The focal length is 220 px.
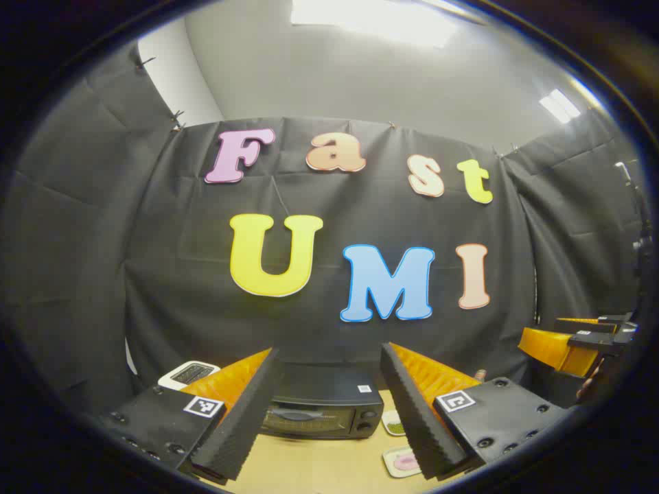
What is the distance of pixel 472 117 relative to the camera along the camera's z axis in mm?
1515

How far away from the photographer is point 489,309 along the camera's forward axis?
2.507 ft

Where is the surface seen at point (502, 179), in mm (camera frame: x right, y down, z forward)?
(965, -429, 879)

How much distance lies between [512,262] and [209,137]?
1.64 meters

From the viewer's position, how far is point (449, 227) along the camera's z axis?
2.718 feet

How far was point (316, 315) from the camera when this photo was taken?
0.74 m

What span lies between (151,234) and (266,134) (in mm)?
738

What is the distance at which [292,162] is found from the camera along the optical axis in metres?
0.85

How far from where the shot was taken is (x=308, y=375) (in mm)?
526

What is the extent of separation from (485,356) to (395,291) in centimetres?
65.0

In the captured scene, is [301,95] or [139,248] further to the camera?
[301,95]

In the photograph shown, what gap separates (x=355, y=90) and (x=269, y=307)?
217.6cm

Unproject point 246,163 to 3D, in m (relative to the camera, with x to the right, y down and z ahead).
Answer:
(-0.355, -0.411, 0.839)

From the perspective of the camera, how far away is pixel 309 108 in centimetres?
184.6

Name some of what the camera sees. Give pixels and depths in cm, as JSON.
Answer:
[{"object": "black electric oven", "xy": [323, 410], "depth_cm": 36.3}]

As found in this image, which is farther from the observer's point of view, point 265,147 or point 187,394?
point 265,147

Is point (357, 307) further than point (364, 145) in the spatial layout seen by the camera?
No

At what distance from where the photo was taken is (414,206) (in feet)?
2.75
